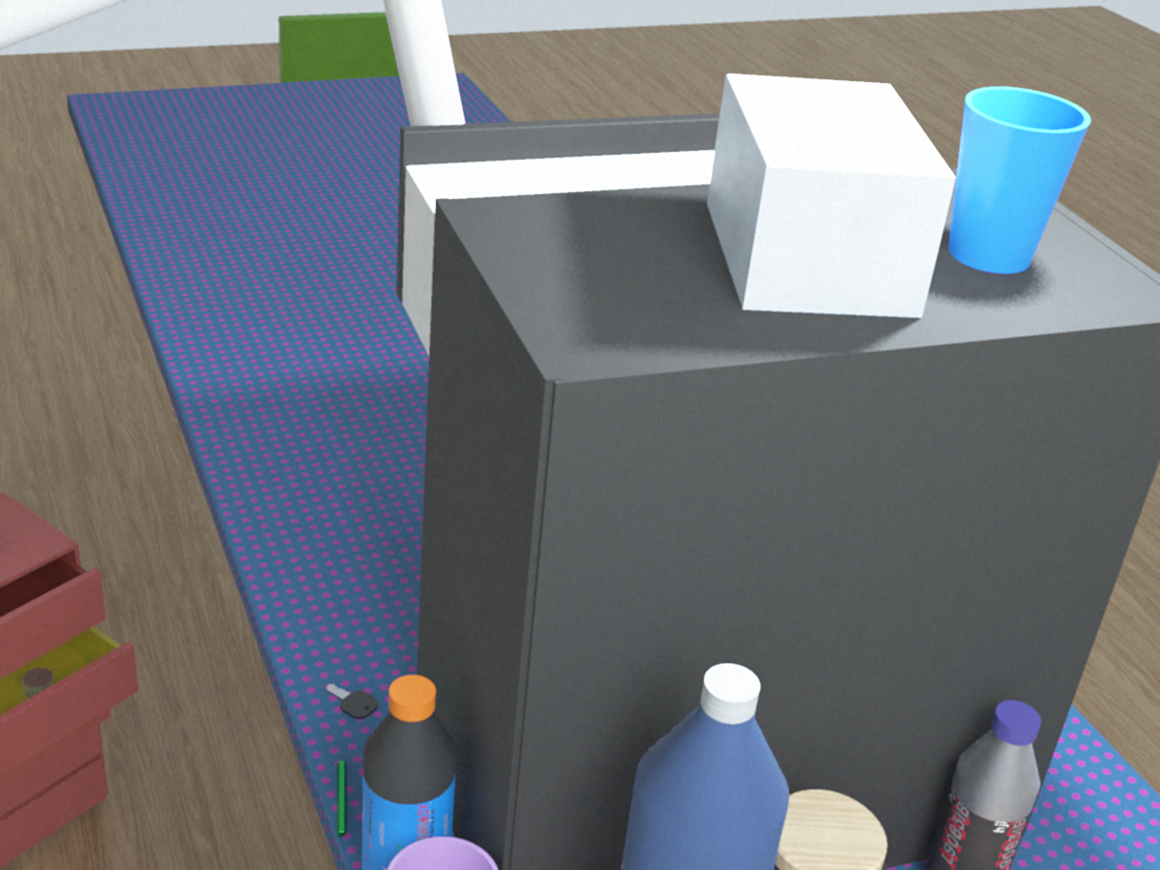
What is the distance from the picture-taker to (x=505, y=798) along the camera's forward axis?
94.0cm

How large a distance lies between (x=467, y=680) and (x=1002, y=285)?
0.433 m

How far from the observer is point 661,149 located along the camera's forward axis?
3.739 ft

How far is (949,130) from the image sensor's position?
5083 mm

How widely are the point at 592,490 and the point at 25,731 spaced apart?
136.3 centimetres

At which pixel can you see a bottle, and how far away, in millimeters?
[990, 796], 1004 millimeters

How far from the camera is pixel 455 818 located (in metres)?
1.084

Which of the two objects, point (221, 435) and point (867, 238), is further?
point (221, 435)

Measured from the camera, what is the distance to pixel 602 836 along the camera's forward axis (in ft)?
3.206

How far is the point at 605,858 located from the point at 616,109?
4.211 m

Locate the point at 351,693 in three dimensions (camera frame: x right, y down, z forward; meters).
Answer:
(-0.186, 0.211, 1.209)

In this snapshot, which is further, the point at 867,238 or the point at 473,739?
the point at 473,739

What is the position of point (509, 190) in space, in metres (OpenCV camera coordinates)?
(-0.052, -0.182, 1.107)

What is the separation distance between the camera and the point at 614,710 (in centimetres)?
91.5

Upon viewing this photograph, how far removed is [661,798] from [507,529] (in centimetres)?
17.6

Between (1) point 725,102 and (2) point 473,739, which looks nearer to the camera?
(1) point 725,102

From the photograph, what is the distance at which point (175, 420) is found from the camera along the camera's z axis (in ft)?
10.389

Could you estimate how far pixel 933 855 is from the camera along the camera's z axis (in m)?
1.069
